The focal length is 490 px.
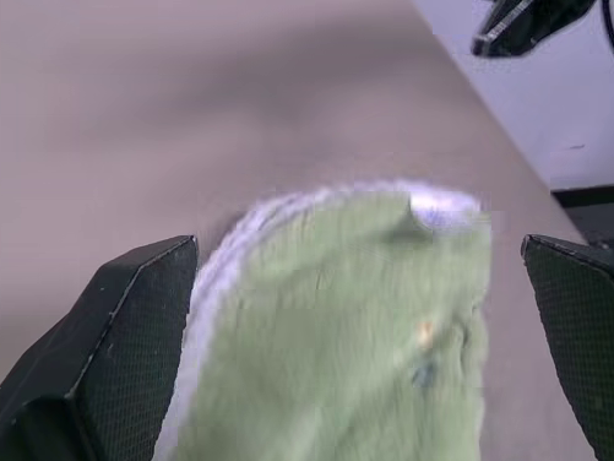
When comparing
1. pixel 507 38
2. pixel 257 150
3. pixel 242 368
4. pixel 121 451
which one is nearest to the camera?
pixel 121 451

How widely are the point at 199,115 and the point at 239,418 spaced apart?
189mm

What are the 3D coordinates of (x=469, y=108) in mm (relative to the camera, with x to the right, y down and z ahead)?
(115, -87, 337)

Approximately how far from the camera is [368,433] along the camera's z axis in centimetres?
17.2

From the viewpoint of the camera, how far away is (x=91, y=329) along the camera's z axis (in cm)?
6.5

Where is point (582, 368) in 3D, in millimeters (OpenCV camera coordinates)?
(45, 22, 78)

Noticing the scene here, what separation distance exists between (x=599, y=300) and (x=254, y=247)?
5.69 inches

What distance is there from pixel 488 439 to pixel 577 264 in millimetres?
141

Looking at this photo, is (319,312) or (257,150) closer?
(319,312)

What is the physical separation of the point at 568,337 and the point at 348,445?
10.7 centimetres

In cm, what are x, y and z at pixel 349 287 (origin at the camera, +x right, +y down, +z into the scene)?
(1.7, 2.3, 19.7)

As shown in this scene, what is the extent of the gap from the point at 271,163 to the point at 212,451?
15.7cm

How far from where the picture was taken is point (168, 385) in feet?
0.281

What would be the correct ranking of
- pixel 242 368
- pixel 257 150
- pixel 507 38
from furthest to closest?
pixel 257 150 → pixel 242 368 → pixel 507 38

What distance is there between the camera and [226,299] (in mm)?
188

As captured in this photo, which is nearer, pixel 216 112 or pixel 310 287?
pixel 310 287

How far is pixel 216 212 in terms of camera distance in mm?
242

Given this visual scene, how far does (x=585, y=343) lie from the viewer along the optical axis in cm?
7.7

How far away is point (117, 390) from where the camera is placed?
67mm

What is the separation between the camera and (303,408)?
0.173m

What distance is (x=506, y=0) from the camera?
100 millimetres

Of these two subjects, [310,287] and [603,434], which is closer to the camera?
[603,434]

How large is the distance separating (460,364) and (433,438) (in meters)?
0.031
